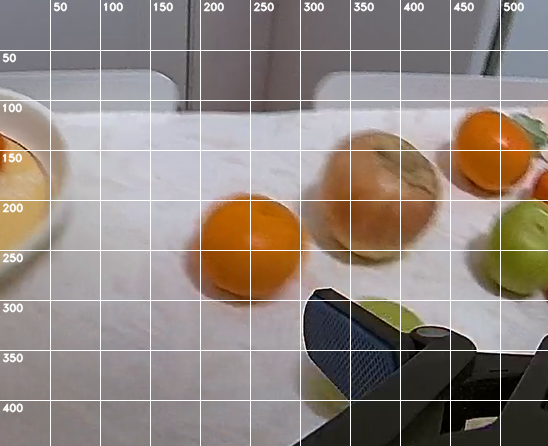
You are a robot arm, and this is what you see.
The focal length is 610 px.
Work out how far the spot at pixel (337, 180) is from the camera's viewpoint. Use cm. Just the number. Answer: 34.4
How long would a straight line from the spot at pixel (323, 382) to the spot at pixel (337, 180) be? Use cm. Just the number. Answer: 11.1
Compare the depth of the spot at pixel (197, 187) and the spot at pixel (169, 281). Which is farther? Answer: spot at pixel (197, 187)
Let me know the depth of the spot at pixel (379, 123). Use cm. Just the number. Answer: 47.1
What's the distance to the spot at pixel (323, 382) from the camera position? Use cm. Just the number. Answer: 30.3
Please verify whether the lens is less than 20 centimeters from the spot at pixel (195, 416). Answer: no
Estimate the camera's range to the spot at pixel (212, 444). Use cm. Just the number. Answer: 27.1
